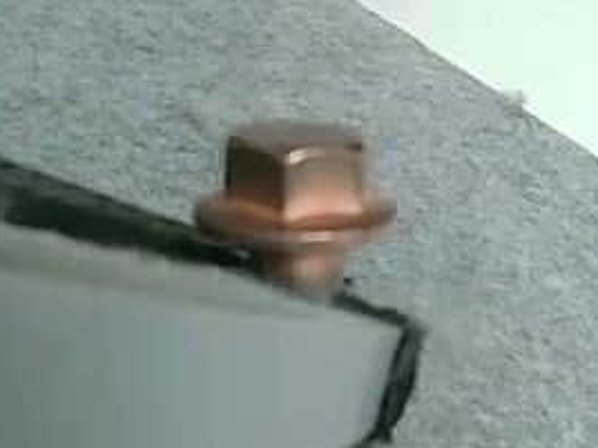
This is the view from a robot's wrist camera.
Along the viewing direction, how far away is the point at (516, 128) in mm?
about 481 mm

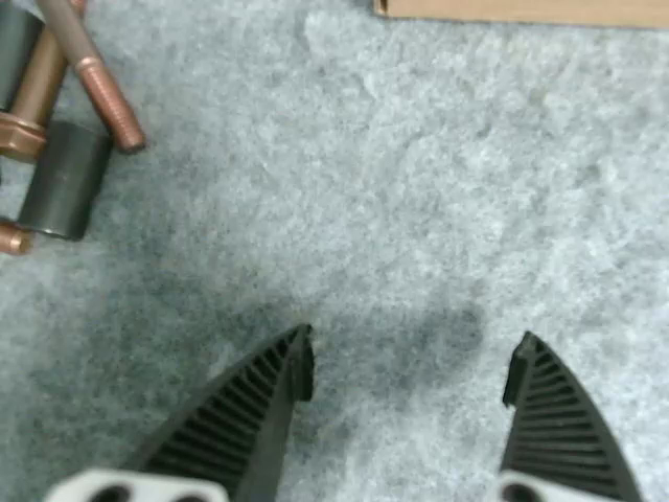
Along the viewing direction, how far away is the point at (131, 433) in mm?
about 139 mm

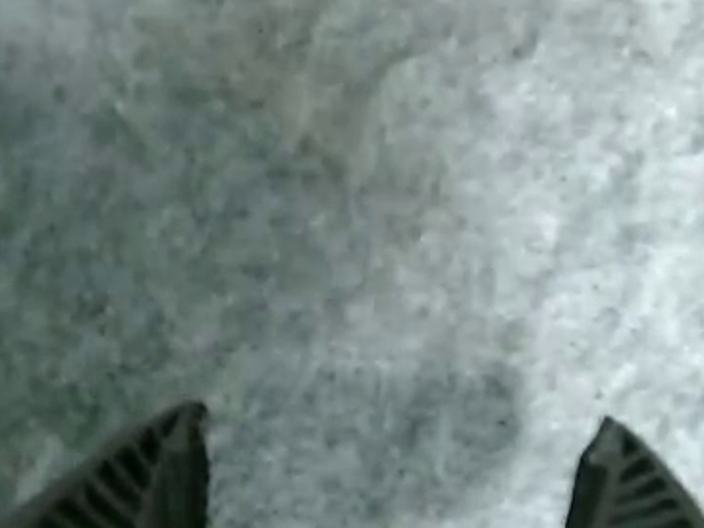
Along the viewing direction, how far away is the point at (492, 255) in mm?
about 142 mm

